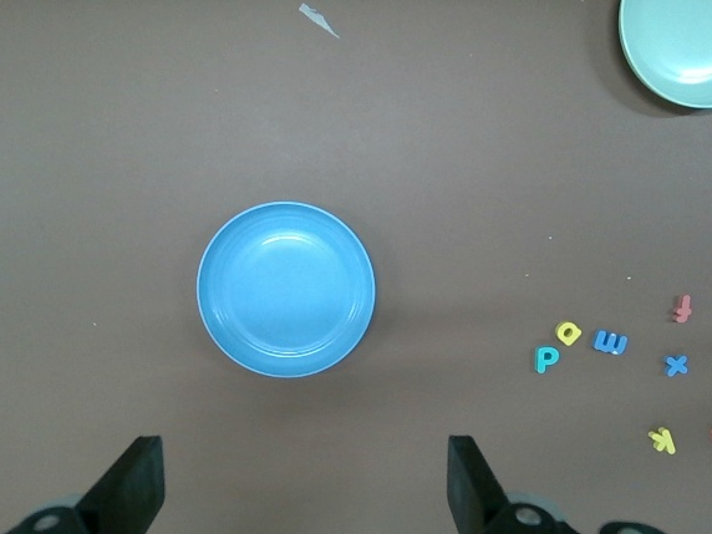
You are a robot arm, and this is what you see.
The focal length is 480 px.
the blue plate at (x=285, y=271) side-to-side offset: 4.9 cm left.
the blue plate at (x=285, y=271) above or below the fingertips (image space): Above.
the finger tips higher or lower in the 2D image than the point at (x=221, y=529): Higher.
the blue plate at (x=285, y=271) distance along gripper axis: 39.0 cm.
